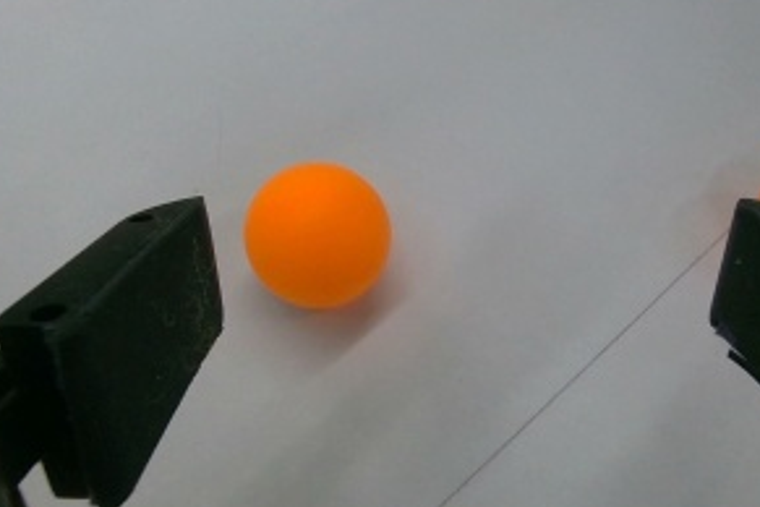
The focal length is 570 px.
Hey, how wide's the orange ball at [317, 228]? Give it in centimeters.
Approx. 3.9 cm.
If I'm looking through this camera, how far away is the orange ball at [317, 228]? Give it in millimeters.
Approx. 145 mm.
